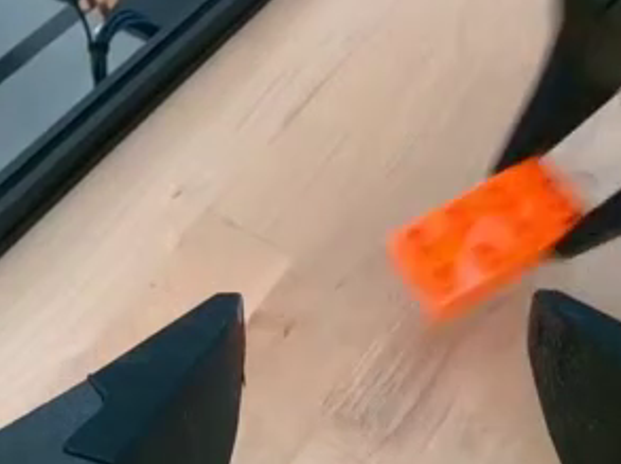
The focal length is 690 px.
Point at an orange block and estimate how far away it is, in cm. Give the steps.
Pixel: (471, 246)
Endpoints: (409, 281), (570, 191)
Apparent span = sqrt((570 - 409)**2 + (281 - 191)**2) = 184 px
Actual span ~ 6.4 cm
Depth = focal length * actual span / apparent span = 690 * 6.4 / 184 = 24.0 cm
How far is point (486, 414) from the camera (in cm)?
24.7
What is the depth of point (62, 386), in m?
0.264
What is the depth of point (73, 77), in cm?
158.0
